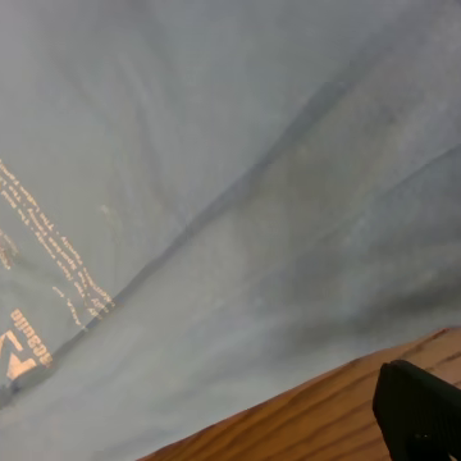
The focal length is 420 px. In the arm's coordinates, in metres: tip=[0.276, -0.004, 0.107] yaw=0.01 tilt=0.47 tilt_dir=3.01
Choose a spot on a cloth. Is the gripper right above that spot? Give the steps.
Cloth: pixel (158, 199)
Going straight down, the gripper lands at: (296, 225)
Error right in the image: about -0.074 m
Error up in the image: about 0.002 m
Image right, in the arm's axes = (cos(yaw), sin(yaw)) = (cos(0.01), sin(0.01)) = (1.000, 0.010)
Image up, in the arm's axes = (-sin(yaw), cos(yaw)) = (-0.010, 1.000)
Move = error right * image right + error up * image up = -0.074 * (1.000, 0.010) + 0.002 * (-0.010, 1.000) = (-0.074, 0.001) m
Goal = tip + move = (0.276, -0.004) + (-0.074, 0.001) = (0.202, -0.003) m
Distance to move = sqrt((-0.074)^2 + 0.001^2) = 0.074 m
Lined up (within 0.02 m)? 0.074 >= 0.02, so no
